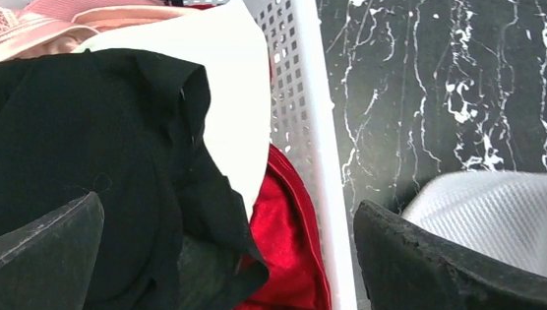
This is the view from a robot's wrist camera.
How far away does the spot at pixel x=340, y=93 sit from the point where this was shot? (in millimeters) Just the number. 408
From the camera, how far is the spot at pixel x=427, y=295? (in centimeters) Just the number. 9.4
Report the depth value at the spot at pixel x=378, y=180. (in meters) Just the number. 0.406
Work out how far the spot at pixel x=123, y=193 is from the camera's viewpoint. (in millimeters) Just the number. 202
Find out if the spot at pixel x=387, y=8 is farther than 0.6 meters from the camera No
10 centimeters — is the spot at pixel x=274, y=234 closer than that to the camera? No
